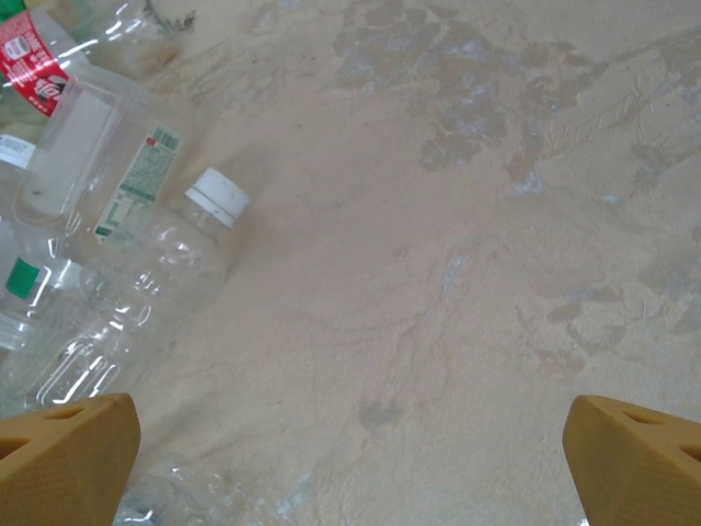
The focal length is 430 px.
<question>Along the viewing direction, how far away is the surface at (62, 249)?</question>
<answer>9.3 in</answer>
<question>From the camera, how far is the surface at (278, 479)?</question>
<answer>9.3 in</answer>
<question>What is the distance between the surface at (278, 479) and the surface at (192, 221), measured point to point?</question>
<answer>5.8 in</answer>
